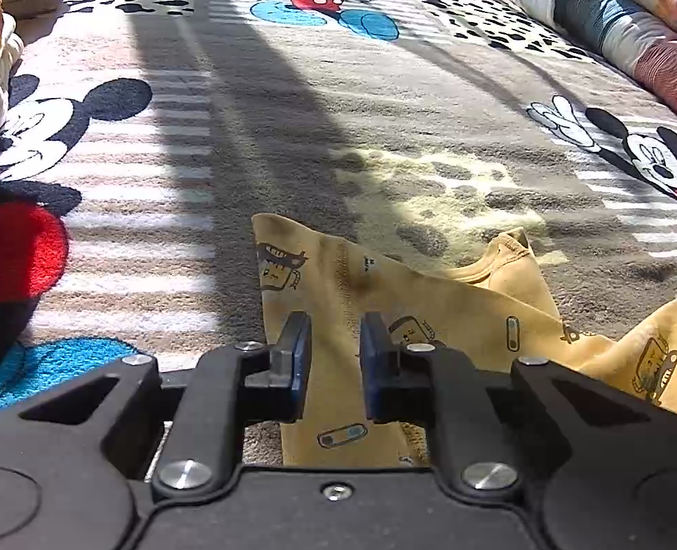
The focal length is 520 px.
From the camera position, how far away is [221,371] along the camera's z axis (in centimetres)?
9.5

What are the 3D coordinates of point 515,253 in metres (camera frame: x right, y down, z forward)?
(0.098, -0.010, 0.275)

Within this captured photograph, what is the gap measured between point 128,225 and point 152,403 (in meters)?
0.20

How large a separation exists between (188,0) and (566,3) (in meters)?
0.64

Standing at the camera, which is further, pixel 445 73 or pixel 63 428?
pixel 445 73

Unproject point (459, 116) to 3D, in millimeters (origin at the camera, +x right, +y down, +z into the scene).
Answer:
(107, -138, 429)

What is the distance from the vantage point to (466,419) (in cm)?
7.7

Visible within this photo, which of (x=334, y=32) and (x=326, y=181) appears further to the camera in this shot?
(x=334, y=32)

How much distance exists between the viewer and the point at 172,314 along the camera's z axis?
0.744 feet

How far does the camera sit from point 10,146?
285 mm

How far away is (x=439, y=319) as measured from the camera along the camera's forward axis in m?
0.25

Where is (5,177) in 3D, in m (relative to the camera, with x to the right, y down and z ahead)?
(-0.205, -0.053, 0.263)

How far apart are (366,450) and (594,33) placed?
807mm

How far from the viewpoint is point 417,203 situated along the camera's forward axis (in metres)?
0.33

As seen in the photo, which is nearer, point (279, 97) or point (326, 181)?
point (326, 181)

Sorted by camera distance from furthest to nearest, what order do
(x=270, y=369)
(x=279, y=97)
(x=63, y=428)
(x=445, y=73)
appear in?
(x=445, y=73) > (x=279, y=97) > (x=270, y=369) > (x=63, y=428)

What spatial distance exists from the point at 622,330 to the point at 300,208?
211 millimetres

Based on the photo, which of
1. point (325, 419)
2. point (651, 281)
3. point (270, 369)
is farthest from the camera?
point (651, 281)

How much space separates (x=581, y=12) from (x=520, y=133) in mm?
497

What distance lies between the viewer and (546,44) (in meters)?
0.69

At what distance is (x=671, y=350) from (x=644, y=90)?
2.033 feet

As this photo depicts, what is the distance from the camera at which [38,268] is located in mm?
226

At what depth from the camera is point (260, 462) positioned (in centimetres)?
18.5
